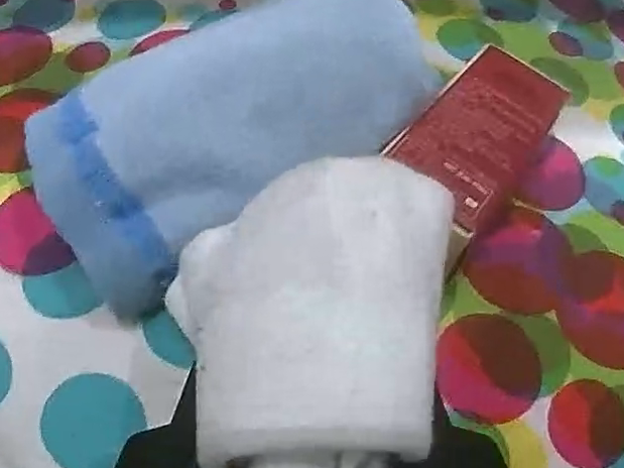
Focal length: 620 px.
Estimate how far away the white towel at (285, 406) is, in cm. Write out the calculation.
Actual size: about 3.6 cm
Edges: (197, 399), (430, 419)
Apparent size = sqrt((430 - 197)^2 + (419 - 399)^2) = 234 px
Distance from the camera = focal length * actual size / apparent size = 620 * 3.6 / 234 = 9.5 cm
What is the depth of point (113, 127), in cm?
13.5
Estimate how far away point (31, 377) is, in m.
0.132
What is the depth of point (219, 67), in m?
0.136
